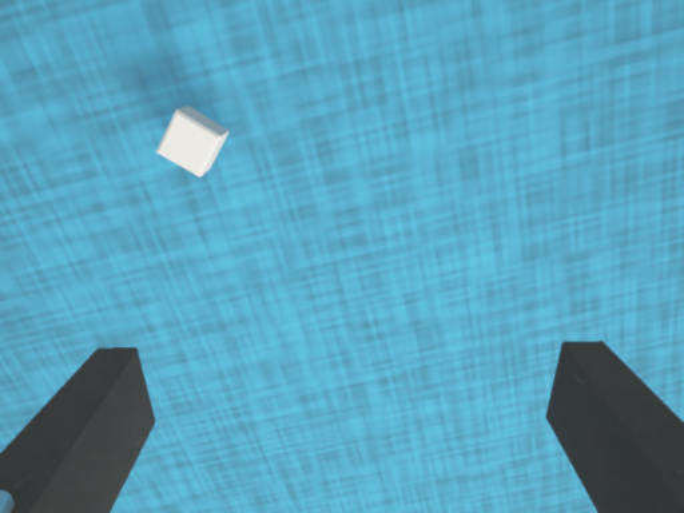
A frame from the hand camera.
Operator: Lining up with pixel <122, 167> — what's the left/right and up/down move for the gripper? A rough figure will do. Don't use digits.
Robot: Four inches to the left; one inch up.
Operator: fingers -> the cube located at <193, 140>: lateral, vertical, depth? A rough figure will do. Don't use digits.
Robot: Two inches to the left; one inch up; four inches forward.
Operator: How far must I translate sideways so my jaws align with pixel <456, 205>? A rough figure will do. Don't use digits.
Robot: Two inches to the right.
